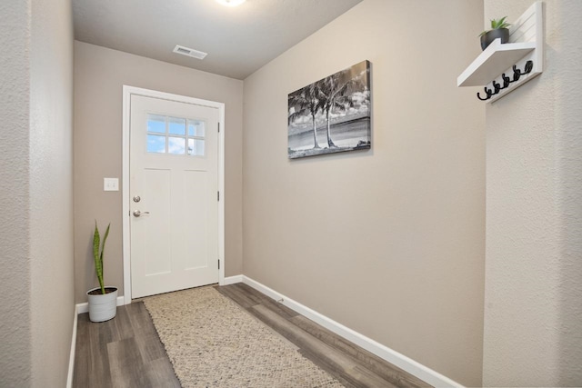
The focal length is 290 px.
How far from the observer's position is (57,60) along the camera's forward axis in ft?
4.35

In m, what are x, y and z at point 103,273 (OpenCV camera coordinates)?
(-1.78, 0.75, 2.77)

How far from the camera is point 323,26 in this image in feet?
7.93

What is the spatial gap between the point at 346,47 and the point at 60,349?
2.46m

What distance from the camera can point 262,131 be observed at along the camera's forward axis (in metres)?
3.21

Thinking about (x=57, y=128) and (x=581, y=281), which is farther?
(x=57, y=128)

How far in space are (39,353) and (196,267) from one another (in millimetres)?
2607

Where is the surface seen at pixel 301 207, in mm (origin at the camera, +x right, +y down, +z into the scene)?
(95, 124, 2648)

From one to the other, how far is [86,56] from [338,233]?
280cm

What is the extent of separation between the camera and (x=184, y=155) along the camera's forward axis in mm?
3205

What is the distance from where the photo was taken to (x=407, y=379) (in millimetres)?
1684

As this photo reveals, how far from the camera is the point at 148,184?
3004mm

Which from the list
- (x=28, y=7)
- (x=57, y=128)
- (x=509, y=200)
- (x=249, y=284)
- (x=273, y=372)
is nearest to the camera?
(x=28, y=7)

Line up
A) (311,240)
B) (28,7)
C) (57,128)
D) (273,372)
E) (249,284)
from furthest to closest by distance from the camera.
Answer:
1. (249,284)
2. (311,240)
3. (273,372)
4. (57,128)
5. (28,7)

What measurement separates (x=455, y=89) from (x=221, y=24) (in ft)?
6.17

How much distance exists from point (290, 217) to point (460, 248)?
1.55 m

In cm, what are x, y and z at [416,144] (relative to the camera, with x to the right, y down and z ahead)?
(74, -29, 173)

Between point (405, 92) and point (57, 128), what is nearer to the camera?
point (57, 128)

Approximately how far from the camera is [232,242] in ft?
11.6

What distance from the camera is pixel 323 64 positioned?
242 centimetres

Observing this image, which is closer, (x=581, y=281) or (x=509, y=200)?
(x=581, y=281)

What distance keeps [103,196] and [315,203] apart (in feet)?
6.62

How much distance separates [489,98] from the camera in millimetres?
1140
